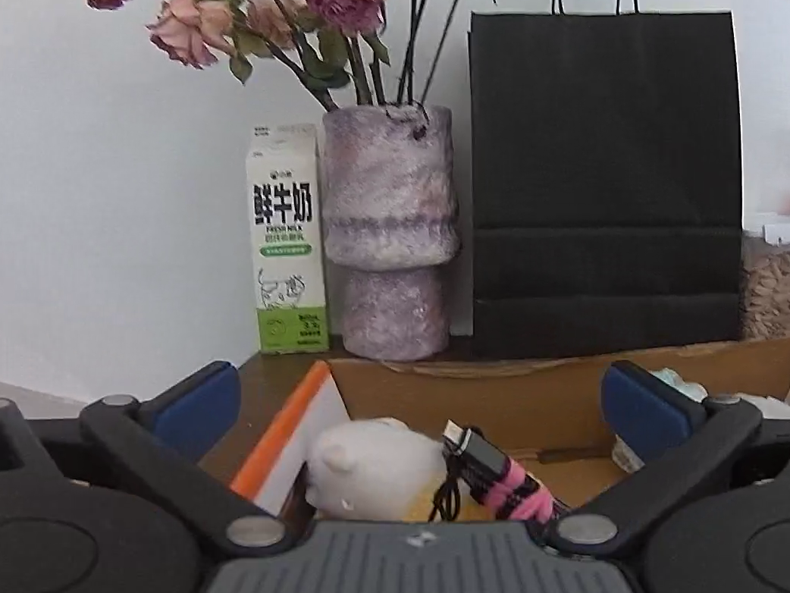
Q: what depth is the milk carton at (282,161) at
(in cm)
A: Looks like 55.3 cm.
Q: Tell me the width of the milk carton at (282,161) in the real world. (in cm)
A: 7.1 cm or so.
Q: What is the distance between the camera and the black paper bag? (in cm)
A: It's roughly 49.3 cm from the lens.
Q: From the image, estimate how long the milk carton at (282,161) really is. (in cm)
A: close to 23.4 cm
